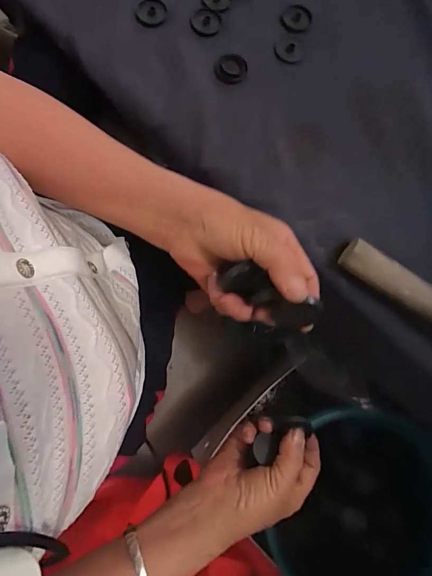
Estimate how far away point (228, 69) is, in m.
0.40
